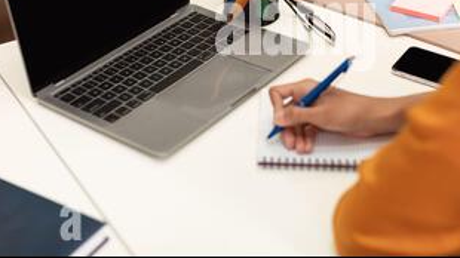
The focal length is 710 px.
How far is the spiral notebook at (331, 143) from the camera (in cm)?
89.9
